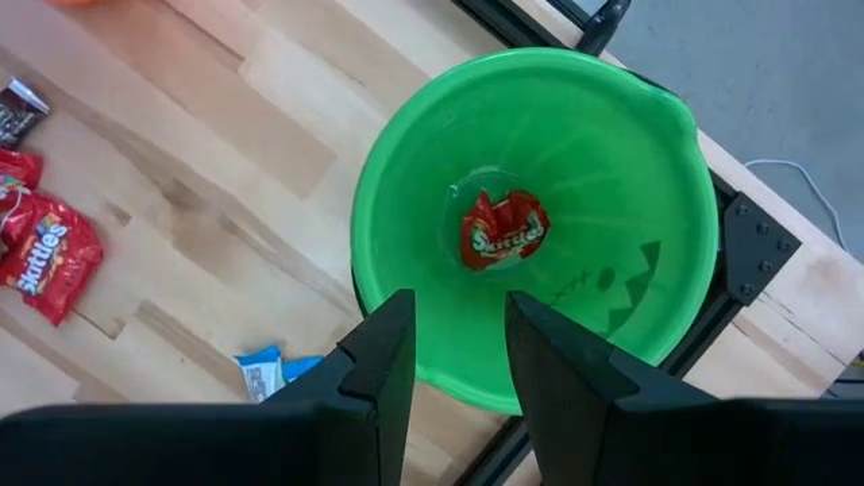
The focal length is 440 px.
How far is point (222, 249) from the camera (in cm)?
33.3
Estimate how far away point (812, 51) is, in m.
1.14
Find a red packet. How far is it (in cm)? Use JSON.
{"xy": [502, 231], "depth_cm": 31.5}
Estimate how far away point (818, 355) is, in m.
0.34
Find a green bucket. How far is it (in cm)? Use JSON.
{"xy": [608, 203], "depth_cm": 27.0}
